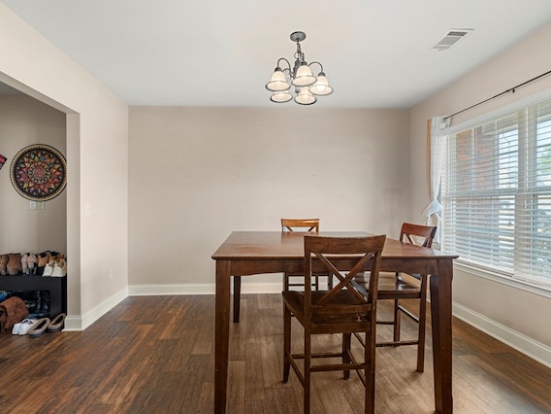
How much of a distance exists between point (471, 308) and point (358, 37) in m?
2.72

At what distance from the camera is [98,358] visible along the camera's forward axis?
225 cm

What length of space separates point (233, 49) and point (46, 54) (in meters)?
1.50

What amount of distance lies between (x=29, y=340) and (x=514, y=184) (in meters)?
4.37

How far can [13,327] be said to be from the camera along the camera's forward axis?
265 centimetres

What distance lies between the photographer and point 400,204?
4154 millimetres

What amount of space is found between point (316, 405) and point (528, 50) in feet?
9.88

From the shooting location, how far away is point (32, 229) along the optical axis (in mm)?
3238

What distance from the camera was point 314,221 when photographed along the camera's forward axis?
10.7 ft

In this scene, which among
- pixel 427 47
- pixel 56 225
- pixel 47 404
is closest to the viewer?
pixel 47 404

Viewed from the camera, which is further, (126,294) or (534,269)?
(126,294)

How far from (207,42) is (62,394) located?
2666 mm

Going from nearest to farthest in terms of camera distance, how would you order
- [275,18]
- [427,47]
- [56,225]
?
[275,18] → [427,47] → [56,225]

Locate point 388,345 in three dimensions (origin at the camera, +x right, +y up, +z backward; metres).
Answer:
(0.77, -0.95, -2.09)

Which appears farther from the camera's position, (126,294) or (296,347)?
(126,294)

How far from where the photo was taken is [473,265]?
118 inches

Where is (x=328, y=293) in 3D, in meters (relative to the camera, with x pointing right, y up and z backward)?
(0.29, -0.47, -1.66)

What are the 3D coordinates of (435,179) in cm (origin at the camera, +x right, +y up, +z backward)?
(178, 31, -341)

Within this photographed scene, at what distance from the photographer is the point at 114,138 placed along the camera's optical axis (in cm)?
347

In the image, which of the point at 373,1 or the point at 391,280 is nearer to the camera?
the point at 373,1

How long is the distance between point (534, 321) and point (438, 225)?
129 centimetres

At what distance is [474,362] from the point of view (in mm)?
2262

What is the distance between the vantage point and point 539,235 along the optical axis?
7.79 ft
